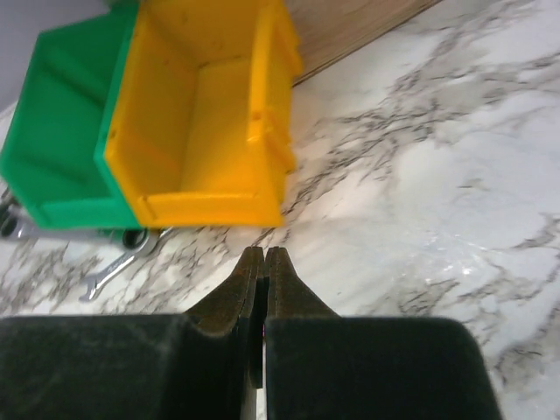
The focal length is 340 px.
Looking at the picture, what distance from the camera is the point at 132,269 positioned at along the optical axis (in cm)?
31.3

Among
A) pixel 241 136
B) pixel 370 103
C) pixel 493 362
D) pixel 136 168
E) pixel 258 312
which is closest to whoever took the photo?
pixel 258 312

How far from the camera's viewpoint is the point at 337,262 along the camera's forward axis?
24.5 cm

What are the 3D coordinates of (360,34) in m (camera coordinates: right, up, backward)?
(0.069, 0.155, -0.297)

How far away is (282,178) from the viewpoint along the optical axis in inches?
10.54

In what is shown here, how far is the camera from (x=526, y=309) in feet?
0.640

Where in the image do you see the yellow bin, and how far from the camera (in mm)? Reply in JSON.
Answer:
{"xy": [211, 131], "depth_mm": 315}

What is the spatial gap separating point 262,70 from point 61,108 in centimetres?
23.2

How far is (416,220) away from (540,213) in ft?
0.237

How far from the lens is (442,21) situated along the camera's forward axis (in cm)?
28.3

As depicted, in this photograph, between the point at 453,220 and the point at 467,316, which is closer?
the point at 467,316

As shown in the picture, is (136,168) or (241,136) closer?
(136,168)

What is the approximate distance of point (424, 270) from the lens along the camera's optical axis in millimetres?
222

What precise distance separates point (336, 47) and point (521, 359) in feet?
0.878

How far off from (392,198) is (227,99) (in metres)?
0.176

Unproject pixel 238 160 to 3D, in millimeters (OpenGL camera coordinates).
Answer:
(-38, 44, -297)

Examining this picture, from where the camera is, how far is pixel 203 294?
0.908ft

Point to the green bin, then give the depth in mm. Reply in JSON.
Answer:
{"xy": [52, 131], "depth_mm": 321}

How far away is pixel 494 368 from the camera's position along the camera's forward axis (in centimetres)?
19.1
